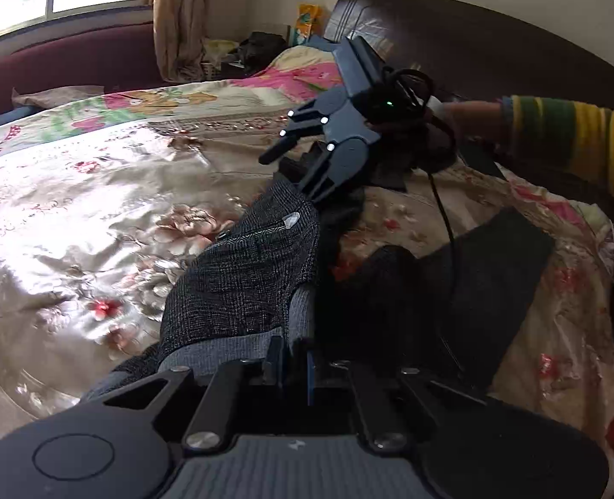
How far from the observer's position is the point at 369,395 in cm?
7.7

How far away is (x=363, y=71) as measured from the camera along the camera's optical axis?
8.48 inches

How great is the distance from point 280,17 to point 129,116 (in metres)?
1.589

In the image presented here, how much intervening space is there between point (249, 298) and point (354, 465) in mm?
129

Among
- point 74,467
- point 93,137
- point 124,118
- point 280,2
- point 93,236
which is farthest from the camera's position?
point 280,2

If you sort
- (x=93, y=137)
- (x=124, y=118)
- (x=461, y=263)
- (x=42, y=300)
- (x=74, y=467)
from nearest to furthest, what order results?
(x=74, y=467) < (x=42, y=300) < (x=461, y=263) < (x=93, y=137) < (x=124, y=118)

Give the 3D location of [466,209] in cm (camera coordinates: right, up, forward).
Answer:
(32.7, 8.7, 59.7)

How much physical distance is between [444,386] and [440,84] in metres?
1.308

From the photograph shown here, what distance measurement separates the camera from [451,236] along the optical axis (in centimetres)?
47.4

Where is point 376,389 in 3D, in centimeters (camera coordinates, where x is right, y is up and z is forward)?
(1.9, -3.8, 8.0)

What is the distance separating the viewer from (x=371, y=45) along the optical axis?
1.235 meters

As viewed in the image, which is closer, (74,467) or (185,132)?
(74,467)

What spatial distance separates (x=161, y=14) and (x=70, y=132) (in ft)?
4.772

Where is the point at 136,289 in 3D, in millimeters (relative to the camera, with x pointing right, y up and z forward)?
(-171, -38, 287)

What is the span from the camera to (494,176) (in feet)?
2.570

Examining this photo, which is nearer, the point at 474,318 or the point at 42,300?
the point at 42,300

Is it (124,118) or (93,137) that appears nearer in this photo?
(93,137)

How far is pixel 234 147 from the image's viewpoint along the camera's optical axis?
0.592 meters

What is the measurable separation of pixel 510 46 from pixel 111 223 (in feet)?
4.305

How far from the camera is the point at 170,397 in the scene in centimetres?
7.0

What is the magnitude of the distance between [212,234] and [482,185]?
0.642 metres

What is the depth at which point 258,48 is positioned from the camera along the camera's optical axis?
1410 mm

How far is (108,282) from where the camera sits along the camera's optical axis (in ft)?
0.926
